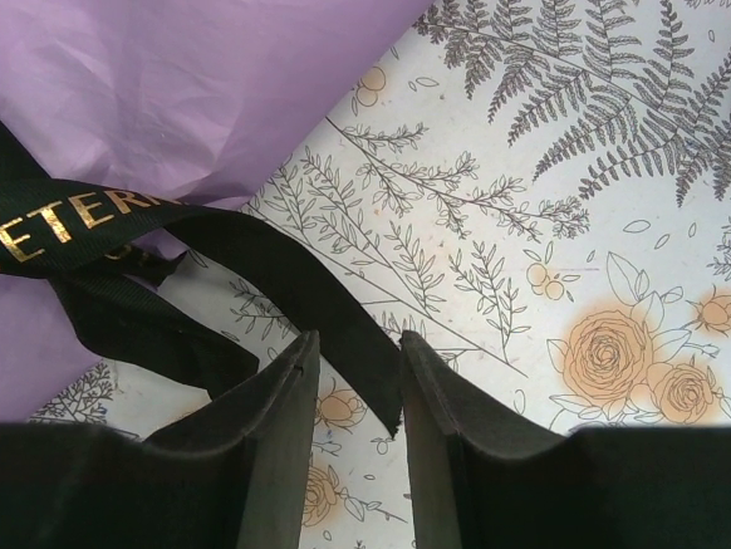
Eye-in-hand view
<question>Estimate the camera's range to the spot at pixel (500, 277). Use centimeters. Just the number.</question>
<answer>20.6</answer>
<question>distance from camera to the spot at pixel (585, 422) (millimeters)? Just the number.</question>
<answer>212</answer>
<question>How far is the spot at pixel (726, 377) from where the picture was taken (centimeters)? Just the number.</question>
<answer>21.9</answer>
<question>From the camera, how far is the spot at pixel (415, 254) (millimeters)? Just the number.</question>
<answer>202</answer>
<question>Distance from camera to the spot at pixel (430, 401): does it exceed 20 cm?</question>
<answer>No.</answer>
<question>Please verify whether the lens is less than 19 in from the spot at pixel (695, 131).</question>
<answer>Yes.</answer>
